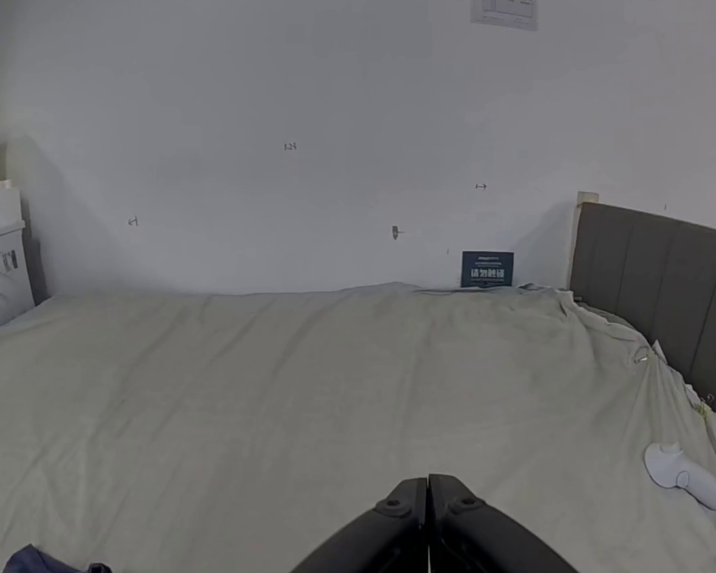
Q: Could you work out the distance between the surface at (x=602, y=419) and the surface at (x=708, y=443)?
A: Best guess: 178mm.
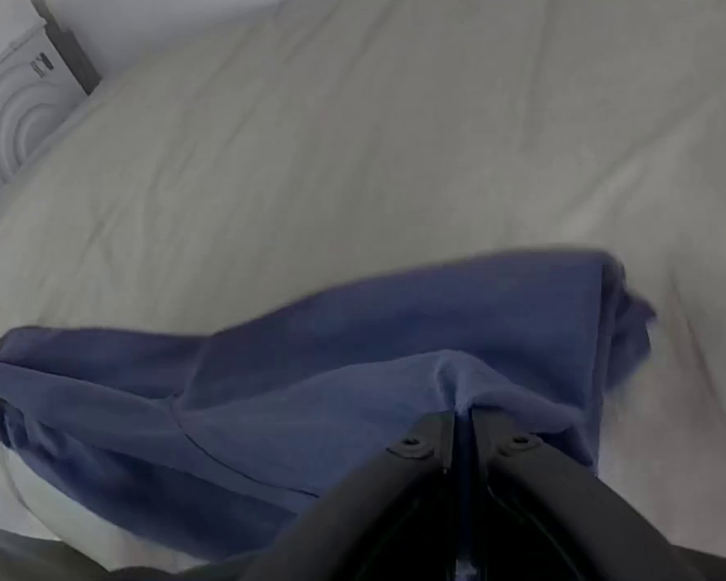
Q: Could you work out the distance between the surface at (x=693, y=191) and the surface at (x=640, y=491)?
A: Best guess: 191mm.
